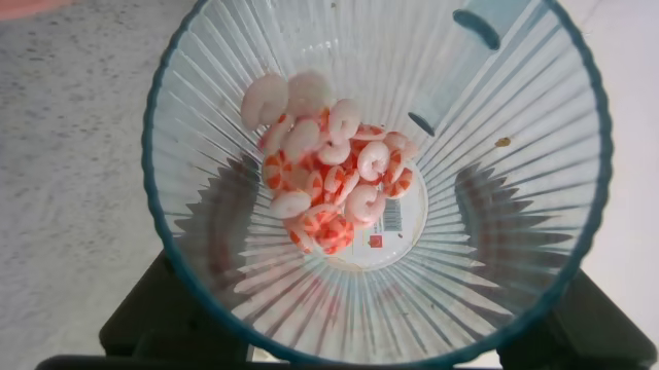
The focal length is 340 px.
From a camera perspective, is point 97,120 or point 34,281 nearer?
point 97,120

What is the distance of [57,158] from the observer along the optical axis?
232 mm

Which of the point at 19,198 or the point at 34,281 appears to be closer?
the point at 19,198

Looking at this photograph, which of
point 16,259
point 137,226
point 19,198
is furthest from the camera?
point 137,226

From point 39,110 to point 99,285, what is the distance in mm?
226

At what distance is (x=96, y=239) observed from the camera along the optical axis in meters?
0.31

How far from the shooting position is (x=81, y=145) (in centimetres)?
24.3

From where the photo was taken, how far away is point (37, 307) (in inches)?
11.64

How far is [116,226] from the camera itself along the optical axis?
0.33 meters

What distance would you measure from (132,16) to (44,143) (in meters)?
0.10

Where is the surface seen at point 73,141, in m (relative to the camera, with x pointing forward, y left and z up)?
(0.235, 0.180, 0.034)

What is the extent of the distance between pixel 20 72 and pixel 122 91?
6.7 cm

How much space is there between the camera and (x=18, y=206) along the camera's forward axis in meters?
0.23

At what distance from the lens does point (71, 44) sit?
0.20 meters

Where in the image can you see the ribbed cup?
(494, 257)

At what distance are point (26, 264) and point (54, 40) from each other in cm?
17.9

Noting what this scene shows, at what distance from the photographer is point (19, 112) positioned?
7.68 inches

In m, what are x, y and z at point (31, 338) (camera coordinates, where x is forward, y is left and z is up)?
(0.311, 0.278, -0.141)
